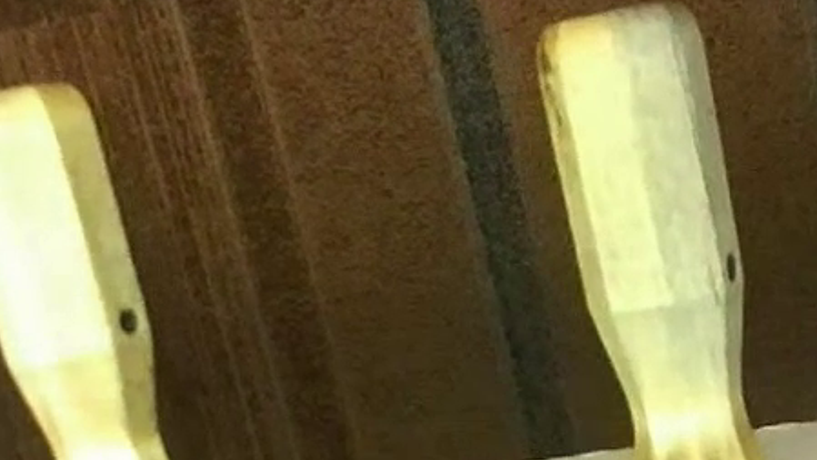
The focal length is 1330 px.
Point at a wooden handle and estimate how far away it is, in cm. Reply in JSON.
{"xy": [625, 73], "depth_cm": 28.2}
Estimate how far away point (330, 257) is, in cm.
121.2
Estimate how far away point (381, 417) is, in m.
1.244
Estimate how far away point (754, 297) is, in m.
1.159
